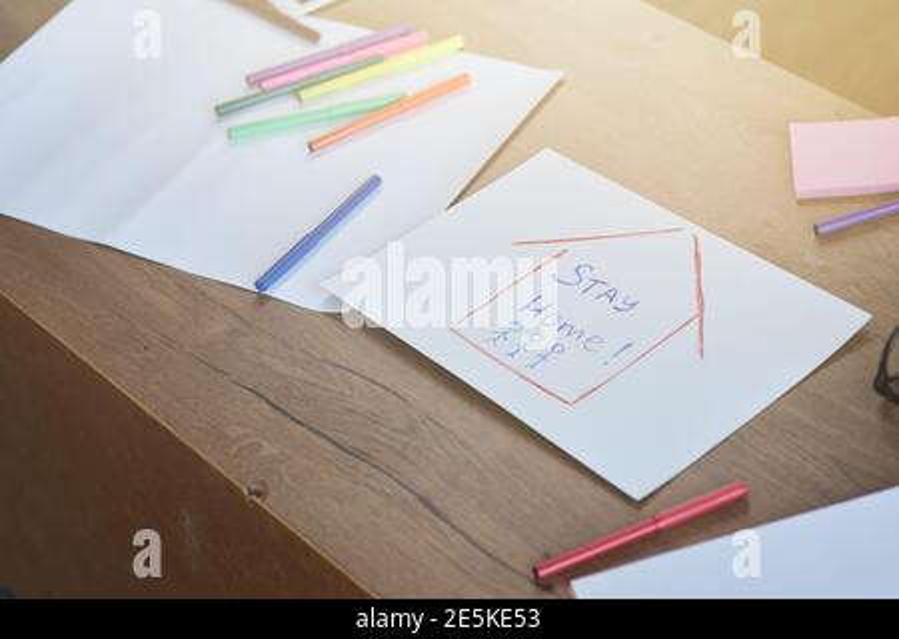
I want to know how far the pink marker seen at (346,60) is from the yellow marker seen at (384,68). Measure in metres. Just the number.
0.03

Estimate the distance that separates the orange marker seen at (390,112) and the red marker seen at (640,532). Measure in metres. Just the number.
0.42

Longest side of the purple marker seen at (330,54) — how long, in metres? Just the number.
0.14

